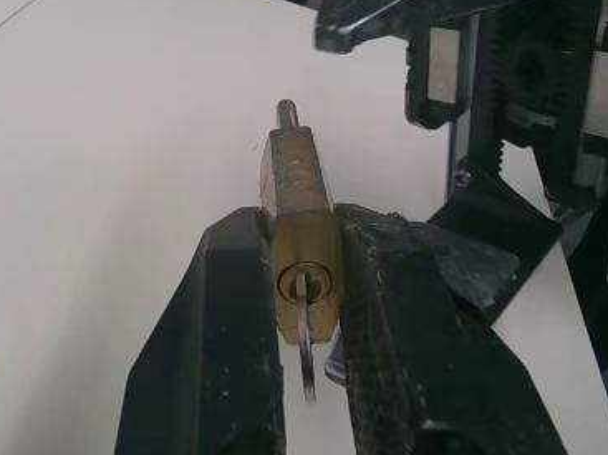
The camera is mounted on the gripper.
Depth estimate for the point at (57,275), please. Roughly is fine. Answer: 11 inches
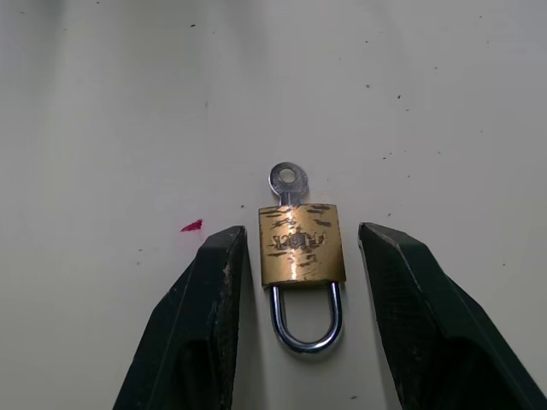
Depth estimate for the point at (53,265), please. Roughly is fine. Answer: 4 inches
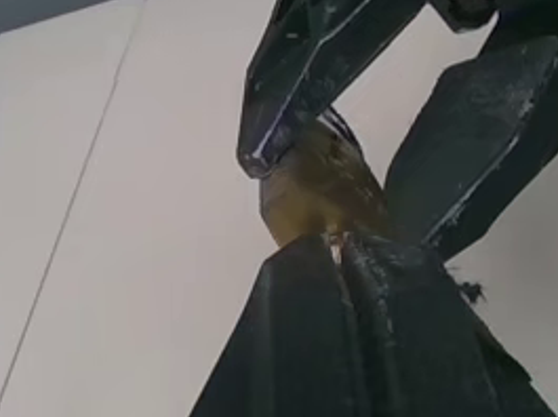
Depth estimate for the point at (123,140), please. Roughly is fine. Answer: 18 inches
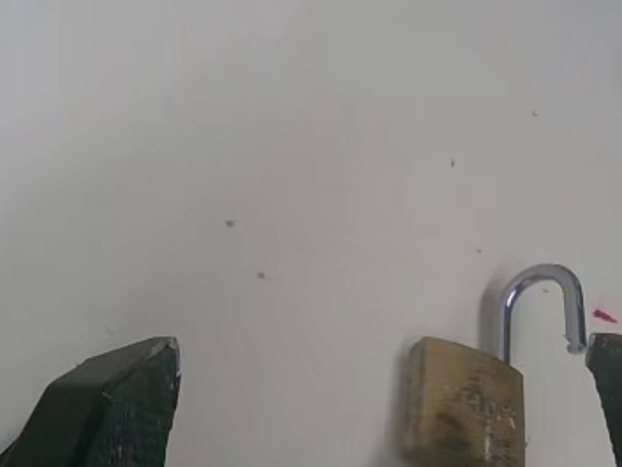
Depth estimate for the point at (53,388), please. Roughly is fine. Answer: 3 inches
